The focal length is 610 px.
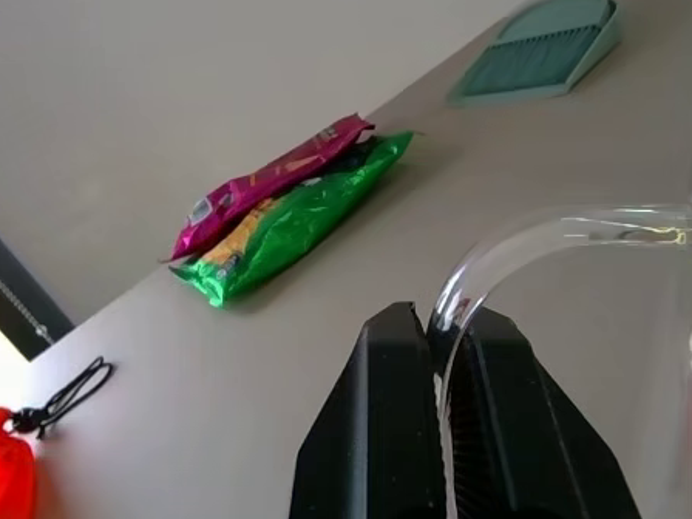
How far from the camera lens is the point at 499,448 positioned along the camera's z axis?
63 mm

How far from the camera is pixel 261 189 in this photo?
0.498 metres

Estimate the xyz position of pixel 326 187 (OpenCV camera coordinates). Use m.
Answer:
(-0.014, -0.054, 0.466)

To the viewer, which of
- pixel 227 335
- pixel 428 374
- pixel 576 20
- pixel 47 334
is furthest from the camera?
pixel 47 334

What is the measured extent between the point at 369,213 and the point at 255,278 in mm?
98

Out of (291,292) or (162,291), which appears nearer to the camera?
(291,292)

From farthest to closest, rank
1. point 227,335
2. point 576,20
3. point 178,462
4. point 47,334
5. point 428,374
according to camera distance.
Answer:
point 47,334, point 576,20, point 227,335, point 178,462, point 428,374

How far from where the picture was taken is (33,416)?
414 millimetres

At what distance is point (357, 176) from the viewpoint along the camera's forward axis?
1.526 feet

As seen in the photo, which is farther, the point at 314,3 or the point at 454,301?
the point at 314,3

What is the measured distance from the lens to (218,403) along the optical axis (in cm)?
33.9

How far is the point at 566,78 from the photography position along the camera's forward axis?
1.540 feet

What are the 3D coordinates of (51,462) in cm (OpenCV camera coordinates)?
(-18.0, 12.5, 37.7)

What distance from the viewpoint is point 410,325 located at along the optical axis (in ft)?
0.269

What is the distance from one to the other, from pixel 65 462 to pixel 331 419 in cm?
35.6

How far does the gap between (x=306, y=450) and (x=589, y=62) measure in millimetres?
486

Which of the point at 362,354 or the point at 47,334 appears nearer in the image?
the point at 362,354

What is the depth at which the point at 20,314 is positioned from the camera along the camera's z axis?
68.6 cm

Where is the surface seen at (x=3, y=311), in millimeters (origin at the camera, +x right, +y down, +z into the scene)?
(-380, 58, 688)

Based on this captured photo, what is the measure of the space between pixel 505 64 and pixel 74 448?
1.508ft

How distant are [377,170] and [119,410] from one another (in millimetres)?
246

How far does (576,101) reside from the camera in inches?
17.38

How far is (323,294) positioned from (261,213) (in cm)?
11.0
